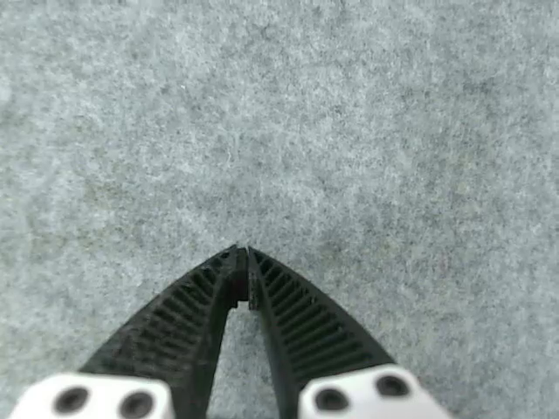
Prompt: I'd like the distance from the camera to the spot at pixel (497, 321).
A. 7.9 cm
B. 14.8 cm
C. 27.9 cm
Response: B.

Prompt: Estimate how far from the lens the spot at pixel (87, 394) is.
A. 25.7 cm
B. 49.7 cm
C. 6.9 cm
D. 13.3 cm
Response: C.

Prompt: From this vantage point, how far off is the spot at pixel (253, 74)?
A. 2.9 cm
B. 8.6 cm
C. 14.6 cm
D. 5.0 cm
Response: C.

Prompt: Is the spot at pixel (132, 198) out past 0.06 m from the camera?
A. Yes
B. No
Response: A.

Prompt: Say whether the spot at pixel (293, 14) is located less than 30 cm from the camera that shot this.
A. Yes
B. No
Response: A.

